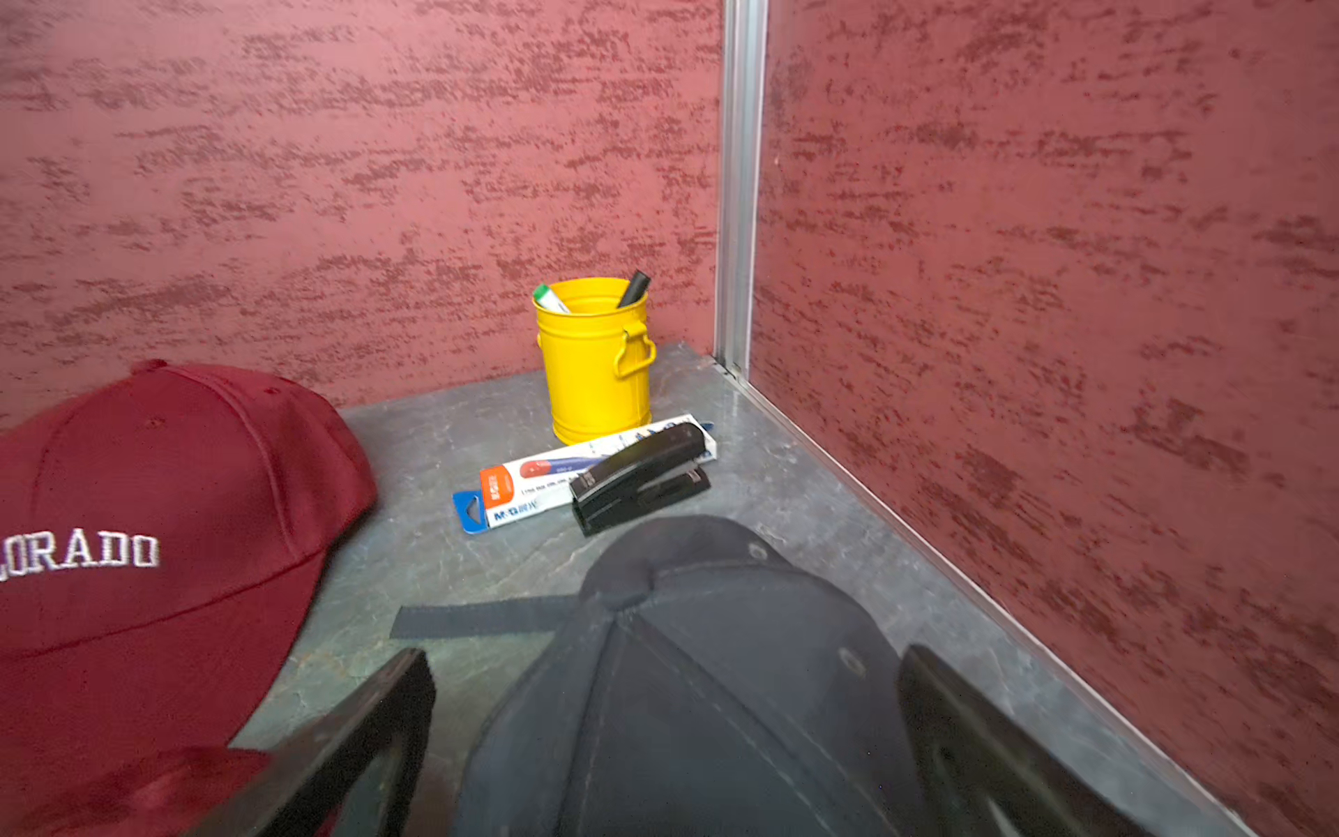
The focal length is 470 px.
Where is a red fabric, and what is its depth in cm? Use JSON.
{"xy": [211, 460], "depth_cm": 25.4}
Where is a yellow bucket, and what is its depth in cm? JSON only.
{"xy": [597, 347], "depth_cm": 36.4}
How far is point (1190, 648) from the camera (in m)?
0.228
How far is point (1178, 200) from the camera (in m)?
0.203
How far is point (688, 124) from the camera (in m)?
0.490
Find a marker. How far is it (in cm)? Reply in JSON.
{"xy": [546, 298], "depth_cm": 38.1}
